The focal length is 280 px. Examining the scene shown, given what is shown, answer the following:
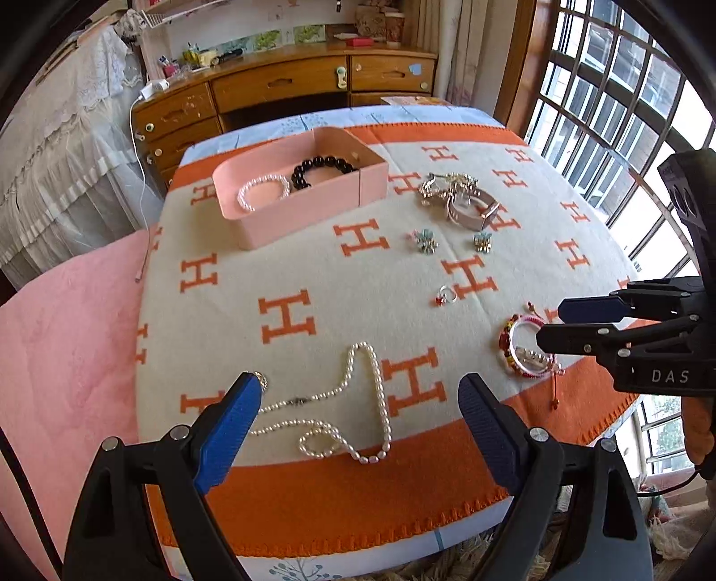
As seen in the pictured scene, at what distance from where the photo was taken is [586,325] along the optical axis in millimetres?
115

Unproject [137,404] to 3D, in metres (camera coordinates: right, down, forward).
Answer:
(-0.205, 0.095, 0.185)

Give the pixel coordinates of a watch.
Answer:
(474, 209)

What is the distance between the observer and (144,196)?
87.8 cm

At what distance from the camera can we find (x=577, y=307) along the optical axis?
154 mm

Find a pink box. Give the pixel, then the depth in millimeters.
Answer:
(286,214), 254 millimeters

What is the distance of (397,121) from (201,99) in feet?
2.592

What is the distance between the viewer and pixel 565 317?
0.165 m

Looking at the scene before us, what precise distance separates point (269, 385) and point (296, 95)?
1.017 meters

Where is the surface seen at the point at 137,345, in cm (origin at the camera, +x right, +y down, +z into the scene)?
(-22.3, 4.3, 21.3)

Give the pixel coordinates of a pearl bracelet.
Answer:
[263, 191]

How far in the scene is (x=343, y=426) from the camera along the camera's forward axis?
18.6 centimetres

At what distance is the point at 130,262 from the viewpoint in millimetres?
433

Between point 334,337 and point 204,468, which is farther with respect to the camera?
point 334,337

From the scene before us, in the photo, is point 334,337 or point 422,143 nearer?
point 334,337

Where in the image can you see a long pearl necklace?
(382, 403)

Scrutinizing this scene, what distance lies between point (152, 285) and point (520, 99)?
1109mm

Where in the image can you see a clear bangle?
[528,352]

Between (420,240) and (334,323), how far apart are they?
12.1 cm

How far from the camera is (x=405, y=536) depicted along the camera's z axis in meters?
0.141

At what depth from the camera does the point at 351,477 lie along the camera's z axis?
167mm

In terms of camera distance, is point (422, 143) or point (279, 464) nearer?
point (279, 464)

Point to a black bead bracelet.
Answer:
[320,172]
